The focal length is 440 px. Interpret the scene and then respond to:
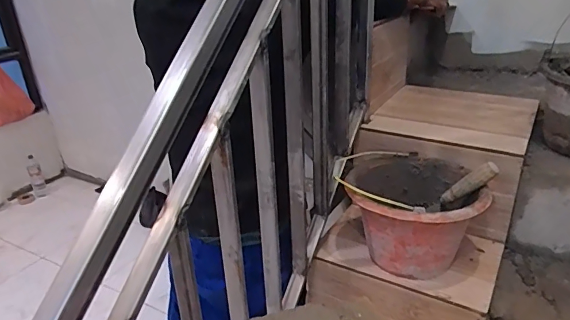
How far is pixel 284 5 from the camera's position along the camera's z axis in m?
0.739

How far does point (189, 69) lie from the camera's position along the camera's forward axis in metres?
0.561

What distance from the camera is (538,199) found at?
0.991m

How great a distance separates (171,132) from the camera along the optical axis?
0.533 metres

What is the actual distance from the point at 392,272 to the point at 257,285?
0.299 meters

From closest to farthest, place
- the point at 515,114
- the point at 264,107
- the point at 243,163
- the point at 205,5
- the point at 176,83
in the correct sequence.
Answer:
the point at 176,83 < the point at 205,5 < the point at 264,107 < the point at 243,163 < the point at 515,114

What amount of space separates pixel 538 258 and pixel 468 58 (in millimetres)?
932

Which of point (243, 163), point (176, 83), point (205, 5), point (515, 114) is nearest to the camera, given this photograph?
point (176, 83)

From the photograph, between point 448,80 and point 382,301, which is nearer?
point 382,301

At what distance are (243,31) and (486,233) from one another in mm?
763

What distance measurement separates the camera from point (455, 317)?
89.0 cm

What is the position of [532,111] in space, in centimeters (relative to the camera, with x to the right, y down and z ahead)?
(68.8, -13.5, 121.0)

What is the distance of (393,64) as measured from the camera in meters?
1.303

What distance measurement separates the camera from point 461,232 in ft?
2.992

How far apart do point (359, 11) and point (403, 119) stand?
32.2 centimetres

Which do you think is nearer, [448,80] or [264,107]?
[264,107]

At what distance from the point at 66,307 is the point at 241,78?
37.3cm

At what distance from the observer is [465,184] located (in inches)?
36.69

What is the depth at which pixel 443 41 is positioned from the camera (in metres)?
1.724

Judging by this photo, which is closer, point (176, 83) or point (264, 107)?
point (176, 83)

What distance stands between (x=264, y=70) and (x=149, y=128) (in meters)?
0.245

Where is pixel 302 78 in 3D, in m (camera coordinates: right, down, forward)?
(0.034, -0.159, 0.852)

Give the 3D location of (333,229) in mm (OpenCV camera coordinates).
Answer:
(125, 179, 1125)
